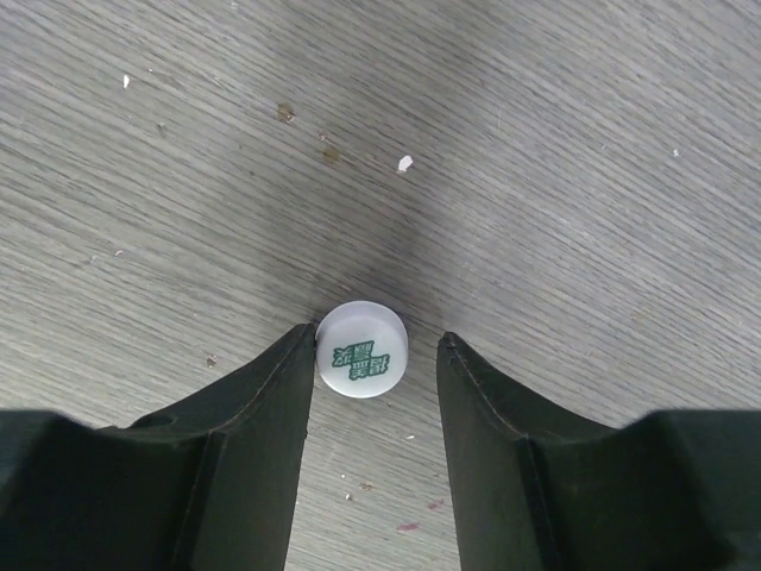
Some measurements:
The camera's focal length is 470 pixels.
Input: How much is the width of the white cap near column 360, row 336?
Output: 2.8 centimetres
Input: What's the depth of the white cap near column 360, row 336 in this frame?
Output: 14.1 centimetres
